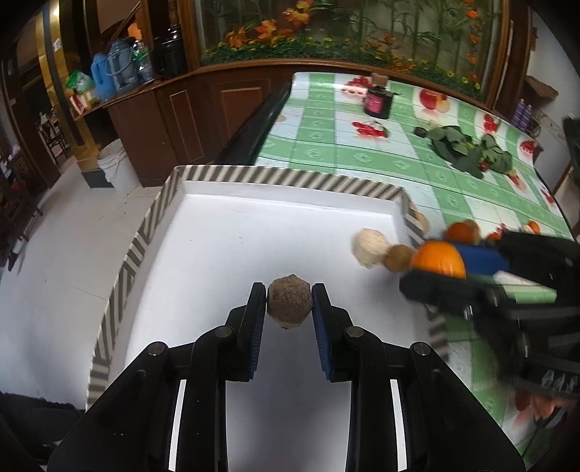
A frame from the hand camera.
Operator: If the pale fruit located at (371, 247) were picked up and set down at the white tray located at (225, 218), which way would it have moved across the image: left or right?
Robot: left
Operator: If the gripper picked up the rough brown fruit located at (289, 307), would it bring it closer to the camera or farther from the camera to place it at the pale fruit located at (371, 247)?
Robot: farther
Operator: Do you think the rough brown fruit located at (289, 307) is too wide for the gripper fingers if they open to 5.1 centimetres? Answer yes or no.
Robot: No.
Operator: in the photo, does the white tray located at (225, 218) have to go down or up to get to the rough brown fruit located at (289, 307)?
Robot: down
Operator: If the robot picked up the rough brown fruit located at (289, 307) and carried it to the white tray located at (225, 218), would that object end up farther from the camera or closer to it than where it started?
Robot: farther
